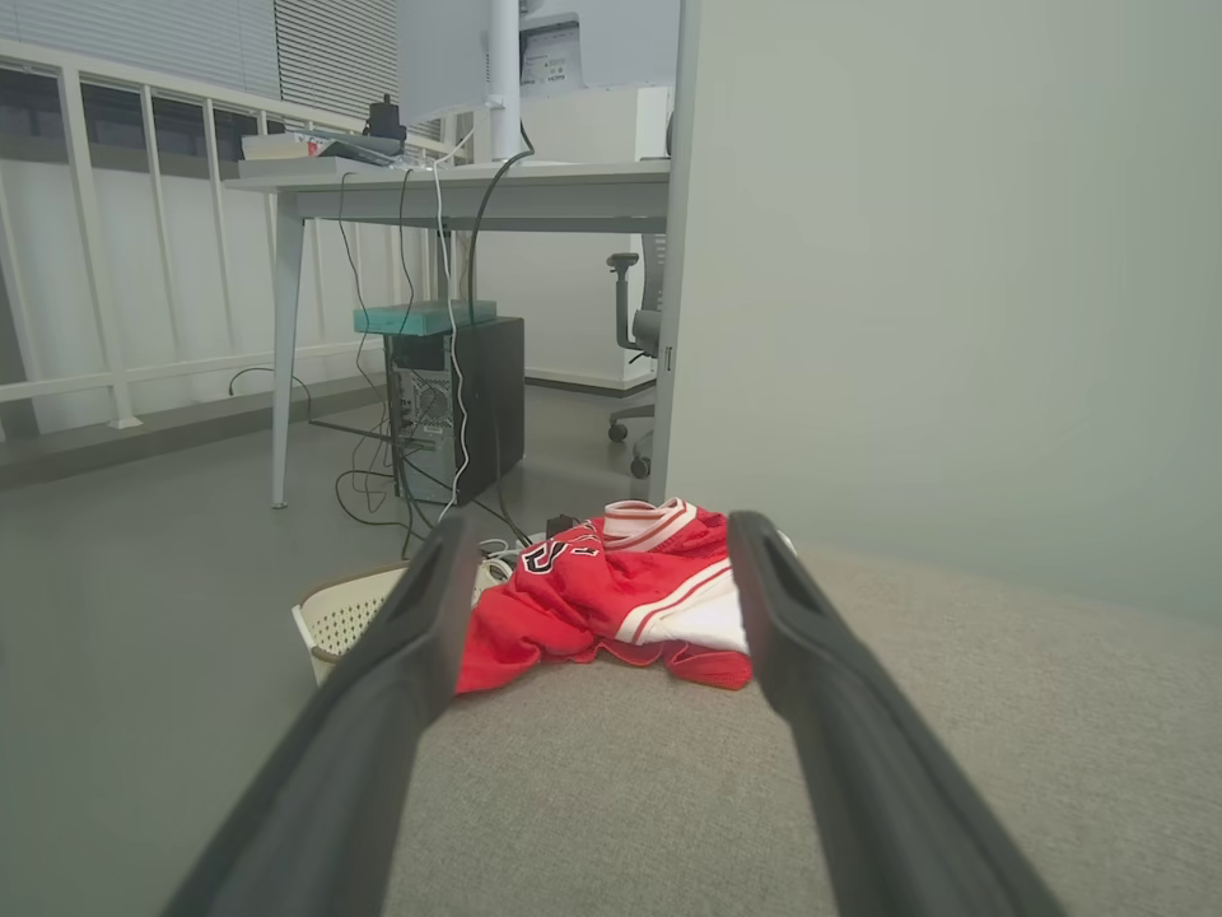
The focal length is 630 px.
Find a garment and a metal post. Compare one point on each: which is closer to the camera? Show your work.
Garment: at (621, 587), depth ≈ 43.6 cm
Metal post: at (89, 220), depth ≈ 168.3 cm
Comparison: 43.6 < 168.3
Answer: garment
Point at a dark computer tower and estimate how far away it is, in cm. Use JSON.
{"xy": [435, 396], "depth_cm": 155.8}
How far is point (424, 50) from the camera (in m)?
1.18
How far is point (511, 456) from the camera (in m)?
1.96
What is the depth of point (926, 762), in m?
0.06
